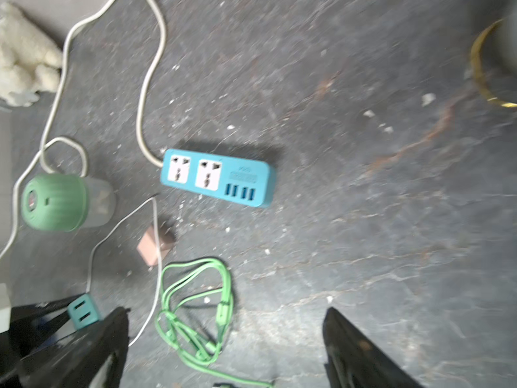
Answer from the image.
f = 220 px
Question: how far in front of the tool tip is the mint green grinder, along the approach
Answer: 8.8 in.

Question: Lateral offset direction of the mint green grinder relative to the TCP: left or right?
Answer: Left.

